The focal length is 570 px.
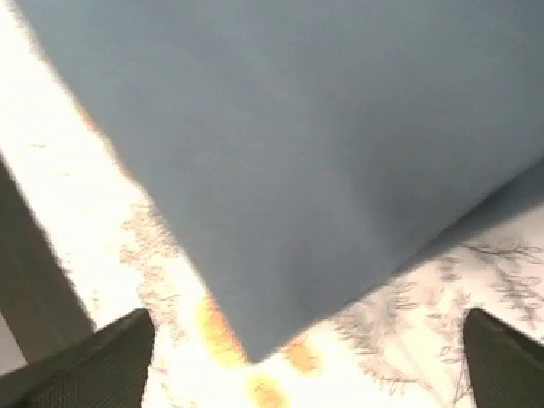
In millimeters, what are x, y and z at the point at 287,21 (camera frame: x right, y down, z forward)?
(6, -59, 191)

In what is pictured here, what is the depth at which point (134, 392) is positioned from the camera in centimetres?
13.3

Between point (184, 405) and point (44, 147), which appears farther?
point (44, 147)

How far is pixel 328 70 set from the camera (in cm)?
18.8

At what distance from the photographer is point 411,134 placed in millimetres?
176

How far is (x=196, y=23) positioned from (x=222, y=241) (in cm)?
8.3

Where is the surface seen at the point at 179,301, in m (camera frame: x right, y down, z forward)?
(-0.050, 0.053, 0.309)

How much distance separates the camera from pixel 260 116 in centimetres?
20.8

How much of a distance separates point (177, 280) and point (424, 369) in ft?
0.475

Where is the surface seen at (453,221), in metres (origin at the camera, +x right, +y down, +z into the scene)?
(0.056, 0.005, 0.173)

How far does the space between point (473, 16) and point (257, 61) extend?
0.076 metres

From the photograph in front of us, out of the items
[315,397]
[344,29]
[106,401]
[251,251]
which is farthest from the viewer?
[315,397]

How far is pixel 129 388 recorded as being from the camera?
0.129 m

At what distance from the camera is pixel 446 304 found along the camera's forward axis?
0.665ft

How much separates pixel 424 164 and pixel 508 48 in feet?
0.136

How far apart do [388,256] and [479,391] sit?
6.8cm

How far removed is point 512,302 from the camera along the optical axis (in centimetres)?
18.6

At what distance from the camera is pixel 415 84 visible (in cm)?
17.1

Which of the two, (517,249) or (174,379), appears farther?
(174,379)

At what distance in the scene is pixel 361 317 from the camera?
0.229 metres

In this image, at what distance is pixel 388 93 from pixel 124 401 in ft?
0.380

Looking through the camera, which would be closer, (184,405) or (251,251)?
(251,251)

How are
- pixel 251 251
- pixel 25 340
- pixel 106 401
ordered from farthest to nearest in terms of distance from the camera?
pixel 25 340 > pixel 251 251 > pixel 106 401
